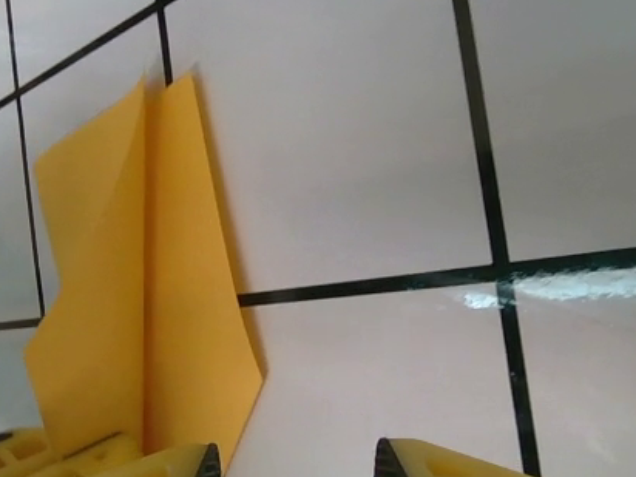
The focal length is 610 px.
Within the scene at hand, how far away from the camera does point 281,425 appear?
0.175 meters

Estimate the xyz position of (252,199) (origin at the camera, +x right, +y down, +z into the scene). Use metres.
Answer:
(-0.019, -0.011, 0.179)

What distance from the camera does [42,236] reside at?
25.2cm

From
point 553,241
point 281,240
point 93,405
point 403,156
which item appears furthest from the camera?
point 93,405

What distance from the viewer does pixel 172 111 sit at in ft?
0.648

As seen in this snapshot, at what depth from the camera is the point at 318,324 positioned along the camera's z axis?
6.53 inches

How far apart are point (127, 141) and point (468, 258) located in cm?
13.0

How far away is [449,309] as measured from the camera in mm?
143

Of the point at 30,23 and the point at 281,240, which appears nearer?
the point at 281,240

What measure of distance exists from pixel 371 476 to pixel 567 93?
0.103 metres

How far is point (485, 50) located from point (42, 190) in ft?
0.619

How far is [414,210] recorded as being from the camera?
14.7cm

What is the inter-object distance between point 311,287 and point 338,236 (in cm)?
1.7

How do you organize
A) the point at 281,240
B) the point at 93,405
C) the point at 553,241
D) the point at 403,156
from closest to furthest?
the point at 553,241, the point at 403,156, the point at 281,240, the point at 93,405

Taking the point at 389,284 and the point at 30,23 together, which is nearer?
the point at 389,284

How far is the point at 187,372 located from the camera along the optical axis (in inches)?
7.81

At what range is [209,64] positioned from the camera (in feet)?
0.613

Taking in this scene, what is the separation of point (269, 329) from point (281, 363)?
0.010m

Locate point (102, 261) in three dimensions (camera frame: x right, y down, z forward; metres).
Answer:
(-0.071, 0.008, 0.198)

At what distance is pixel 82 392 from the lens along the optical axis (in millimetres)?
195

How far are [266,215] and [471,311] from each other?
0.065 m

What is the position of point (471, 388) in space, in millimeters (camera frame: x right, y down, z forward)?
(35, 34, 140)

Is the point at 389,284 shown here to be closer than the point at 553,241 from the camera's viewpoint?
No
